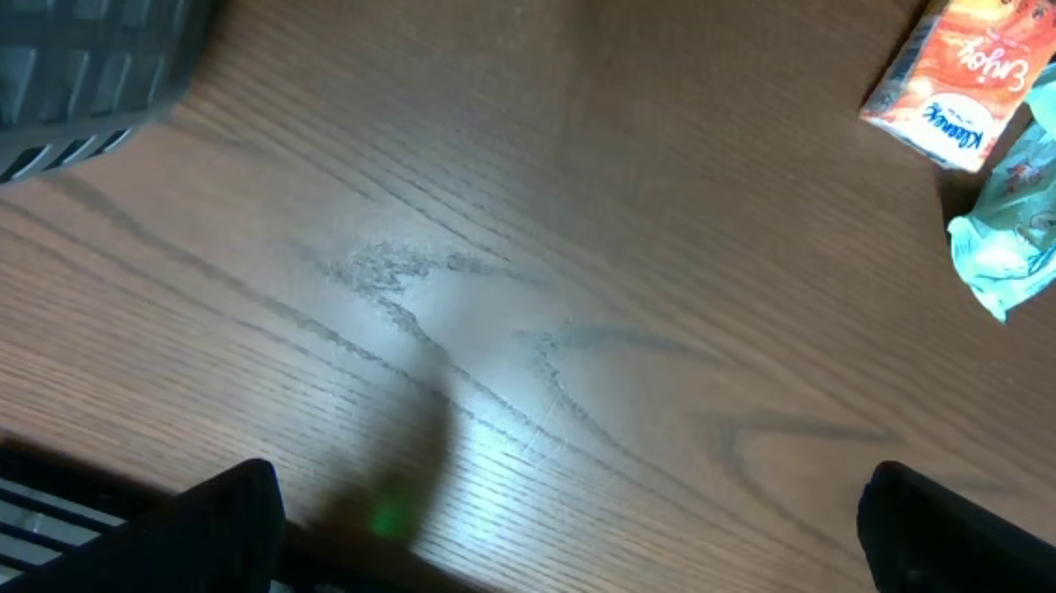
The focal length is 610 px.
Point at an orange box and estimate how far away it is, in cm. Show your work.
Position in the image: (989, 34)
Endpoints: (913, 32), (1021, 101)
Size in the image = √((1021 − 913)² + (101 − 32)²) = 128 px
Actual size ≈ 5.4 cm
Distance = focal length × actual size ÷ size in the image = 610 × 5.4 ÷ 128 = 25.7 cm
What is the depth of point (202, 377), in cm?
31.9
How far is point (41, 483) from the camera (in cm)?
32.0
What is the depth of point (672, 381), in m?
0.326
